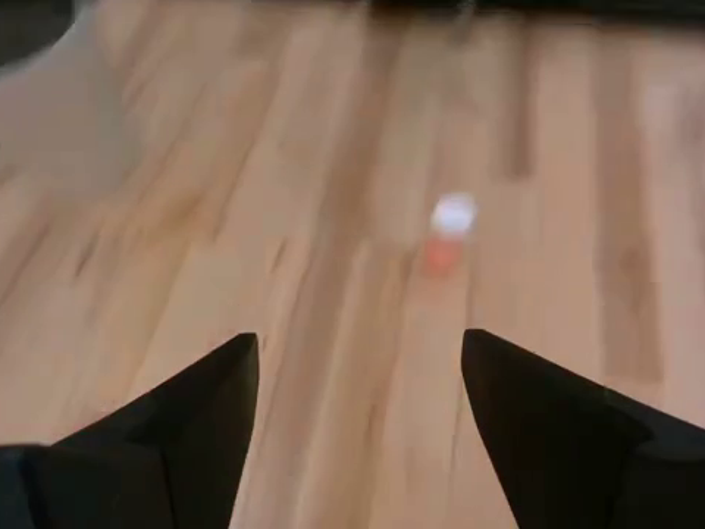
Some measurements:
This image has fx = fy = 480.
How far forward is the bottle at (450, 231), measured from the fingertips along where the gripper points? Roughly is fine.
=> 22 cm
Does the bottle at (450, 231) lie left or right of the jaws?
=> right
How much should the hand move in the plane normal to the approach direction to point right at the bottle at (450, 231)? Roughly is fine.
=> 8 cm to the right / 3 cm down
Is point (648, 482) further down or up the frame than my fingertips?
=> down
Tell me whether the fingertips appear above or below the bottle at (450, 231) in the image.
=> below
